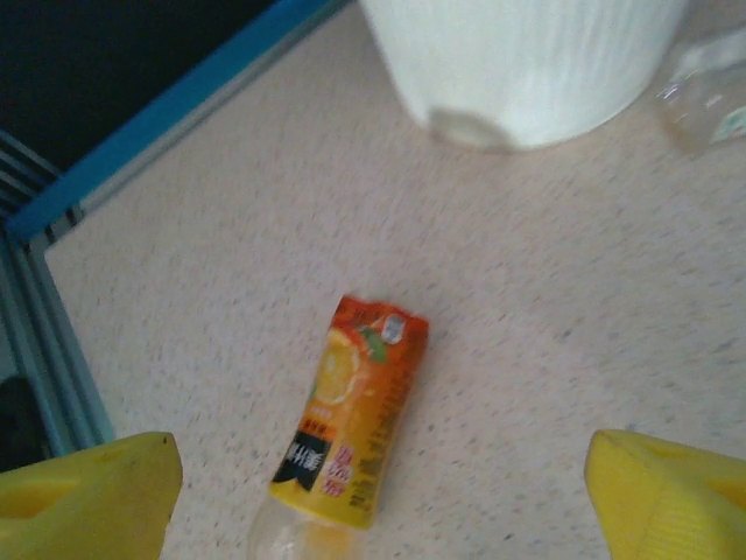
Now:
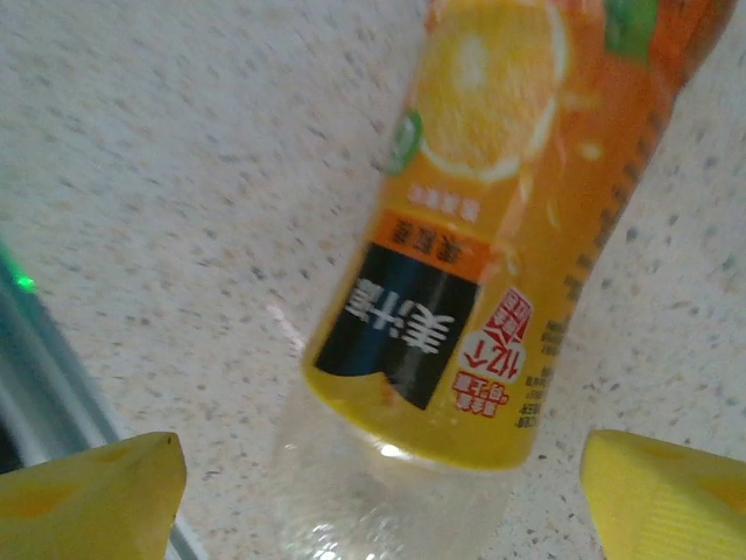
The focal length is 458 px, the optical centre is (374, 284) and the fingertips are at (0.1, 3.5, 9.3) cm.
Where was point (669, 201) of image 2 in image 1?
[443, 411]
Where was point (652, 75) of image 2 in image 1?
[389, 367]
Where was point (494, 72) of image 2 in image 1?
[336, 367]
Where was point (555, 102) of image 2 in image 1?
[354, 376]
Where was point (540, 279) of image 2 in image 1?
[354, 440]
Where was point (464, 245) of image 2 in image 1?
[325, 427]
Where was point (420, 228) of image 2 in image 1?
[312, 422]
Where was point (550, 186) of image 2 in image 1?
[355, 405]
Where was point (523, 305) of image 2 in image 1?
[348, 450]
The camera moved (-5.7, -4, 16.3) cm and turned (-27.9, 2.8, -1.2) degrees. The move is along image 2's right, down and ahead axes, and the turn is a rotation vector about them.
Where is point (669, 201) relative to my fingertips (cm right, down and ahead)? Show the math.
Match in image 1: (443, 411)
Lens distortion: small
Corrected for the turn = (443, 411) rotated by (27.9, -2.8, 1.2) degrees = (419, 184)
Parallax in x = 419 - 669 = -250 px
Pixels from centre = 419 - 374 = 45 px
Depth = (focal length * move right - pixels from centre * move ahead) / parallax = (458 * (-5.7) - 45 * 16.3) / (-250) = (-2610.6 - 733.5) / (-250) = -3344.1 / (-250) = 13.4 cm
Right of the camera = (x - centre x) * depth / focal length = (669 - 374) * 13.4 / 458 = 8.6 cm
Down from the camera = (y - centre y) * depth / focal length = (201 - 284) * 13.4 / 458 = -2.4 cm
Offset = (right, down, depth) - fingertips = (8.6, -2.4, 13.4) - (0.1, 3.5, 9.3) = (8.5, -5.9, 4.1) cm
Between the fingers? no
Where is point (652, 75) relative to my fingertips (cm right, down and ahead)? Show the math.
Match in image 1: (389, 367)
Lens distortion: small
Corrected for the turn = (389, 367) rotated by (27.9, -2.8, 1.2) degrees = (367, 139)
Parallax in x = 367 - 652 = -285 px
Pixels from centre = 367 - 374 = -7 px
Depth = (focal length * move right - pixels from centre * move ahead) / parallax = (458 * (-5.7) - (-7) * 16.3) / (-285) = (-2610.6 - (-114.1)) / (-285) = -2496.5 / (-285) = 8.8 cm
Right of the camera = (x - centre x) * depth / focal length = (652 - 374) * 8.8 / 458 = 5.3 cm
Down from the camera = (y - centre y) * depth / focal length = (75 - 284) * 8.8 / 458 = -4.0 cm
Offset = (right, down, depth) - fingertips = (5.3, -4.0, 8.8) - (0.1, 3.5, 9.3) = (5.2, -7.5, -0.5) cm
Between the fingers? no
